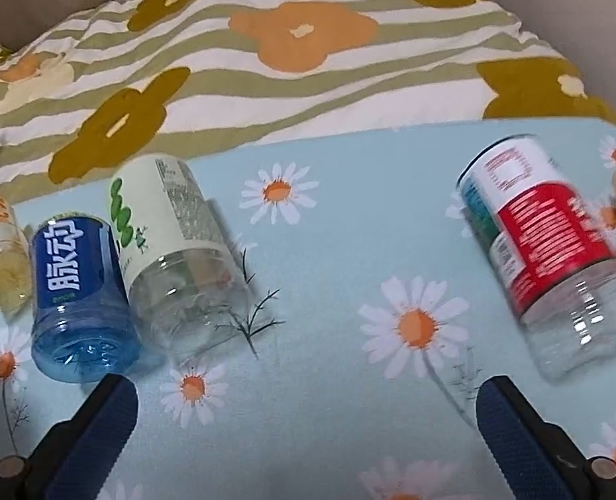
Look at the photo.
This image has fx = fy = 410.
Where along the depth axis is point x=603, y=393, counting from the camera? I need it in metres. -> 0.178 metres
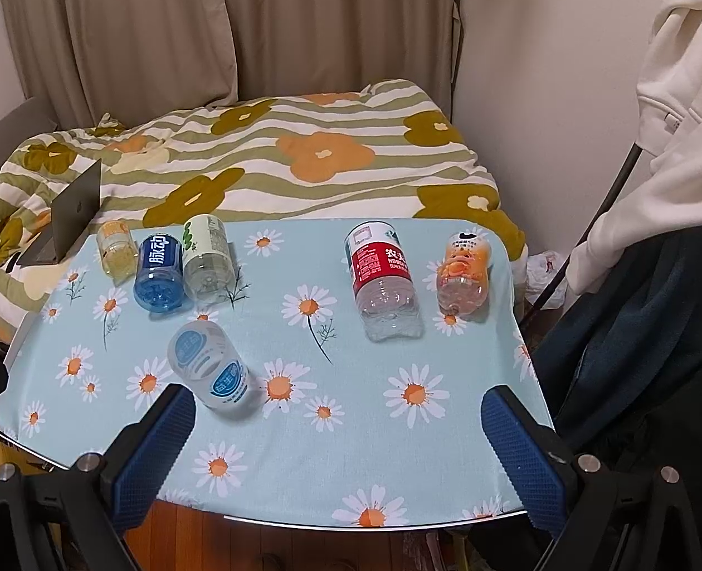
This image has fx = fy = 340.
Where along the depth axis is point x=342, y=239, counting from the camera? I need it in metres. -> 0.467 metres
